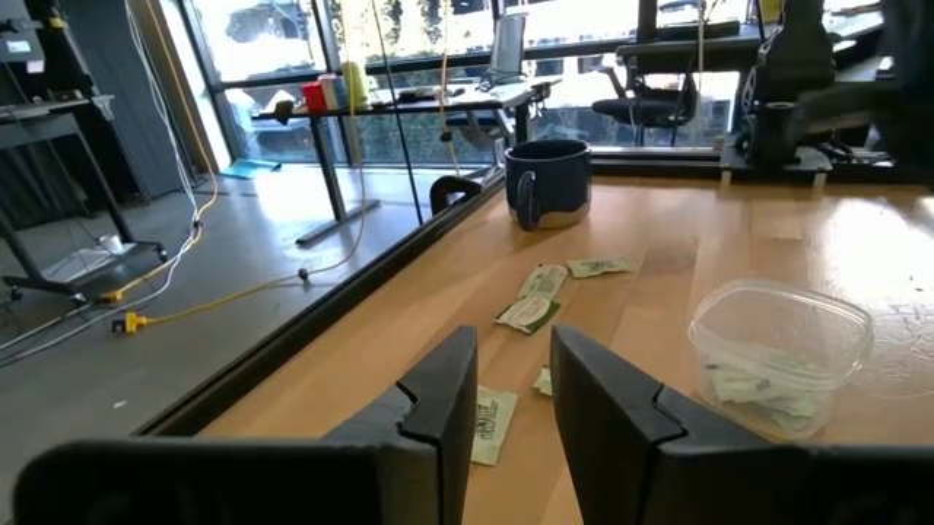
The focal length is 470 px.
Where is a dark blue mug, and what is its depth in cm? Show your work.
Position in the image: (549, 169)
Edges: (506, 186), (589, 183)
Size in pixels = √((589 - 506)² + (186 - 183)²) = 83 px
Real size ≈ 10.1 cm
Distance from the camera = focal length × real size / size in pixels = 470 × 10.1 / 83 = 57.2 cm
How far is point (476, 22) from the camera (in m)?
3.173
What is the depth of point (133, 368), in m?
1.957
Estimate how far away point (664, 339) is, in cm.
36.3
